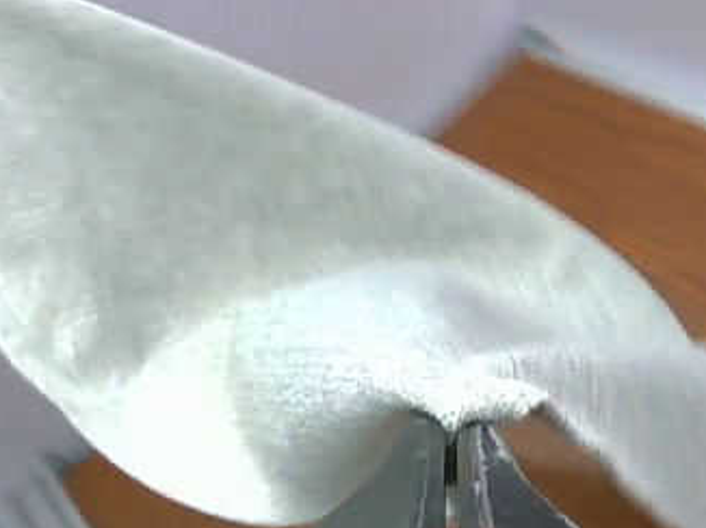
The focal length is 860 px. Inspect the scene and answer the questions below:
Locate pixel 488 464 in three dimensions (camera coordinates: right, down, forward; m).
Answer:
(0.018, 0.026, 0.110)

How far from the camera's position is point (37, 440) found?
3.000 ft

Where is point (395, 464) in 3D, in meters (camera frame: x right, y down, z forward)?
(0.006, 0.027, 0.112)

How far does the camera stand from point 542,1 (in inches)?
38.71

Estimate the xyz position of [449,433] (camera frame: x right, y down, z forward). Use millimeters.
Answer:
(15, 26, 129)

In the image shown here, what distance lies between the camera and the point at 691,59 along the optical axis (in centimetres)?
84.0

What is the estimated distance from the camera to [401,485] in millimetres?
102

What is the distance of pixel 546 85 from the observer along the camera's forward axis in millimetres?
999

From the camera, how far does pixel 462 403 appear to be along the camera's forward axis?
140 mm

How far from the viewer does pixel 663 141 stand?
868mm

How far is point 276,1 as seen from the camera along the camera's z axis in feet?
2.786

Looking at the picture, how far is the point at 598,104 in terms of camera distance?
94.4cm
